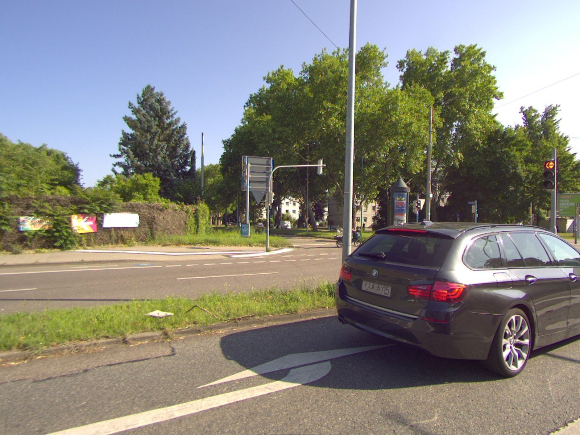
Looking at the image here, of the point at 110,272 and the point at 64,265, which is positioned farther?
the point at 64,265

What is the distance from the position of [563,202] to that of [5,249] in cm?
5584

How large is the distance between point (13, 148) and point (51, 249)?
1066 inches

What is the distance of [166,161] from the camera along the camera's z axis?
35.7m

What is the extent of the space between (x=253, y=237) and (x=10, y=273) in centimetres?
1452

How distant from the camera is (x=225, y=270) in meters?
10.1

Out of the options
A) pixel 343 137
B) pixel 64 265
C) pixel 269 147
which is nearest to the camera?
pixel 343 137

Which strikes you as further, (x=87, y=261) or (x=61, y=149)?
(x=61, y=149)

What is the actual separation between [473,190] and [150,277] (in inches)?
1874

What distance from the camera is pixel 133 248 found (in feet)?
53.8

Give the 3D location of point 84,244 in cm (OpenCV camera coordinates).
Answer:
(-972, 124, 1685)

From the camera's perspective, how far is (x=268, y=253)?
1630 centimetres

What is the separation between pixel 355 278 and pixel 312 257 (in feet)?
34.9

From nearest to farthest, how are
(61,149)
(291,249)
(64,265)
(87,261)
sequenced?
(64,265)
(87,261)
(291,249)
(61,149)

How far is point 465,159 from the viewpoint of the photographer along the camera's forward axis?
4678 centimetres

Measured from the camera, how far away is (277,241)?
23.6 m

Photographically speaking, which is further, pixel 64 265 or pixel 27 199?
pixel 27 199

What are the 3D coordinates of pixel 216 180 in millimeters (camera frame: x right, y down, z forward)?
(-15672, -7529, 76030)

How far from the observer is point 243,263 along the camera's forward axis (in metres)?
12.1

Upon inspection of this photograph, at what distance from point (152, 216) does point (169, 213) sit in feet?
4.81

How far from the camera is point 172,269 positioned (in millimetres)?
10471

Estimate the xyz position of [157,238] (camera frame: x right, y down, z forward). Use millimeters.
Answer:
(-7466, 1125, 20052)

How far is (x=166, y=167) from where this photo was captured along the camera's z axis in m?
35.8
